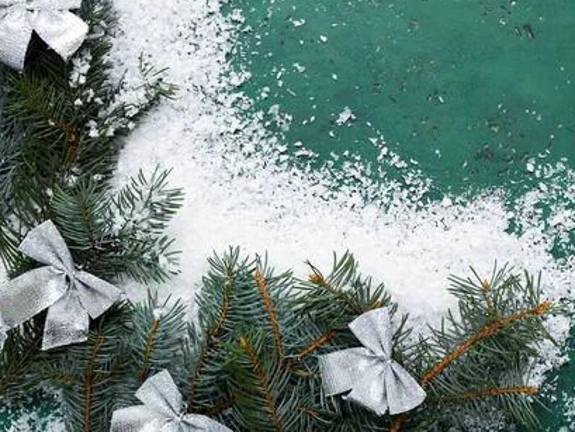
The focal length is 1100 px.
Before I go further, how long is the ribbon tail located at <30, 294>, in inches?

1.5

Range to the bow knot located at <55, 290>, in inches?

23.1

Could a parallel gripper set to 2 inches close around the ribbon tail located at <30, 294>? (Y/N)

Y.

Width across the bow knot located at <55, 290>, please. In inches, please.

2.5

